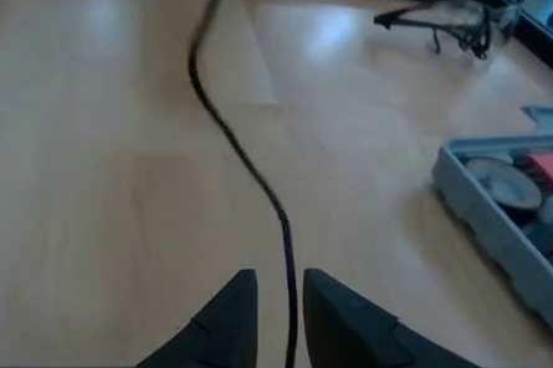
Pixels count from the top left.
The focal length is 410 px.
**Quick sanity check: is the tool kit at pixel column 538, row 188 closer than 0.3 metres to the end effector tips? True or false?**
True.

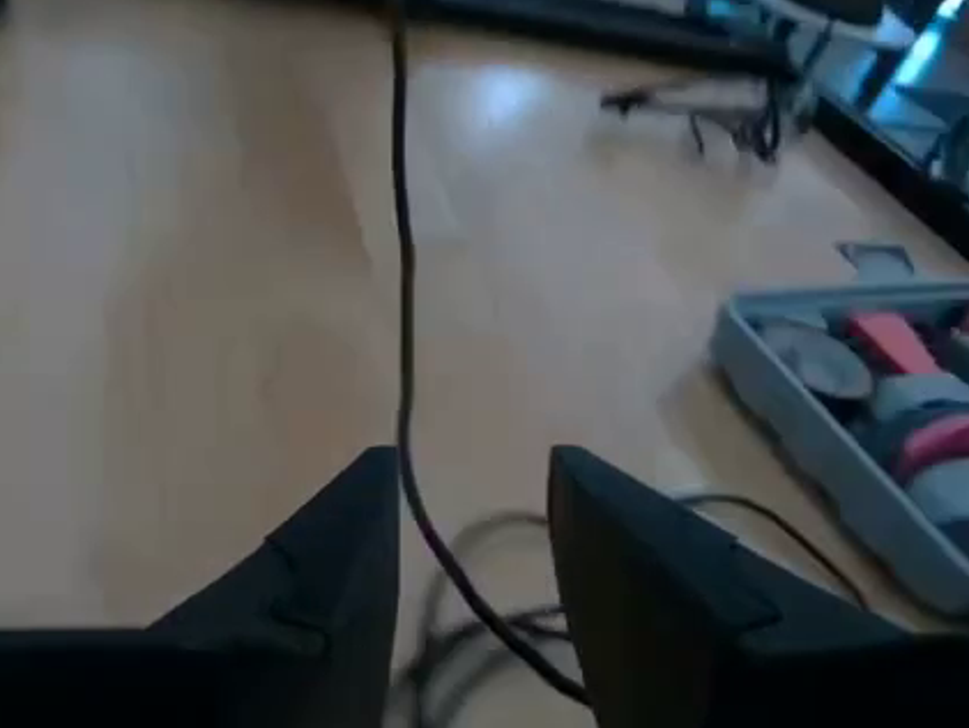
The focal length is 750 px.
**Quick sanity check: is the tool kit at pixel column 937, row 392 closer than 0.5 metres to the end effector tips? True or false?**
True.

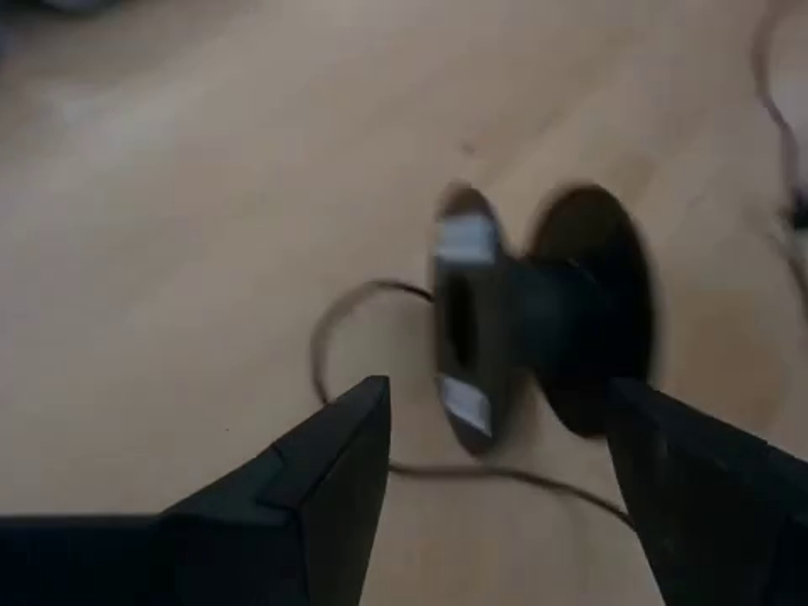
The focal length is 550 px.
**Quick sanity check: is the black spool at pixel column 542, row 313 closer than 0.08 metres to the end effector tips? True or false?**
True.

